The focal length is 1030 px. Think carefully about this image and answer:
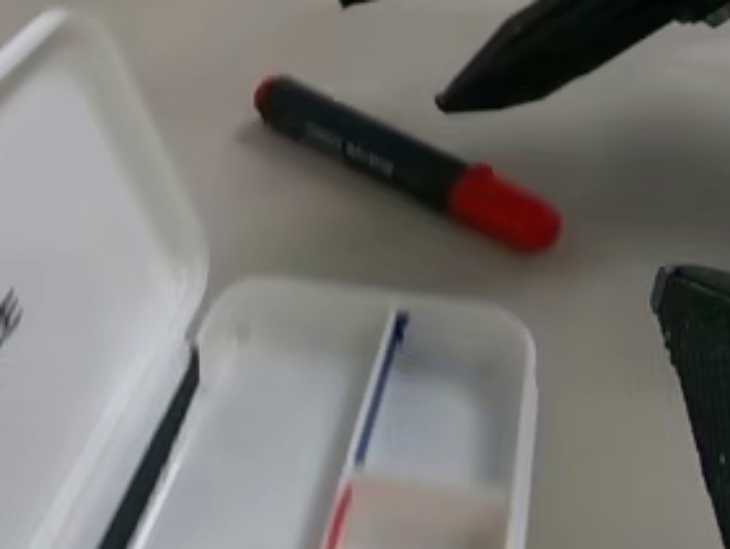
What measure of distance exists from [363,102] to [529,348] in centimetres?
14.4

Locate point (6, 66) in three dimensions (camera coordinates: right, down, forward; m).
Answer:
(-0.074, -0.043, 0.204)

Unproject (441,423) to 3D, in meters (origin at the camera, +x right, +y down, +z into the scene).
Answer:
(0.018, 0.037, 0.260)

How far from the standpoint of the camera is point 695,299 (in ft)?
0.330

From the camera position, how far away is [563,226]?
32.6 centimetres

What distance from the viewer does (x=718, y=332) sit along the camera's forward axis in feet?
0.314

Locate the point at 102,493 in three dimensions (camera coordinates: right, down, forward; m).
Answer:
(-0.061, 0.050, 0.232)

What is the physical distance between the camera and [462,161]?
12.85 inches

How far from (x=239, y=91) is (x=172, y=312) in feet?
0.474

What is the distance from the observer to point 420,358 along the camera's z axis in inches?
10.86

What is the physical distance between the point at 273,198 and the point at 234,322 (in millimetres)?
65

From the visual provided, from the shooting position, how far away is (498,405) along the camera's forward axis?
26.4 centimetres

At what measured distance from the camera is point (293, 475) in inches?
9.82

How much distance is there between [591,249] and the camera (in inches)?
12.54

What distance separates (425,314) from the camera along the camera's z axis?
287 mm
